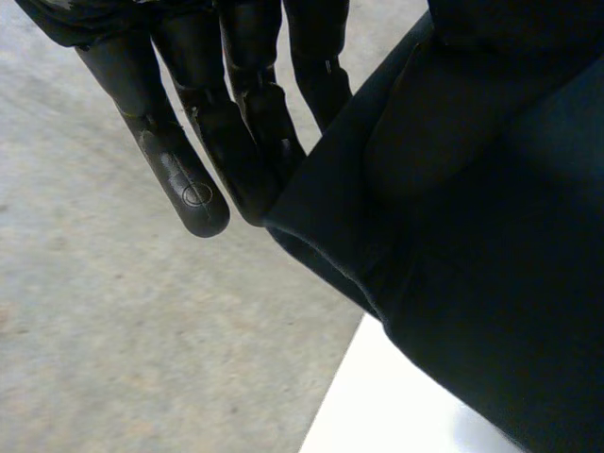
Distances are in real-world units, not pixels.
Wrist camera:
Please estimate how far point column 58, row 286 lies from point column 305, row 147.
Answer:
Roughly 387 mm in a straight line.
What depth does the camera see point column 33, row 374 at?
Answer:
The depth is 439 mm.
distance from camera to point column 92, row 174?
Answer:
Maybe 503 mm.
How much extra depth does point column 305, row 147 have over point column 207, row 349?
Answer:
Point column 305, row 147 sits 92 mm further back.
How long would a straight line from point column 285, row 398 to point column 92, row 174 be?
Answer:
Roughly 399 mm in a straight line.
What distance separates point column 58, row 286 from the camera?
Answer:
Maybe 465 mm.
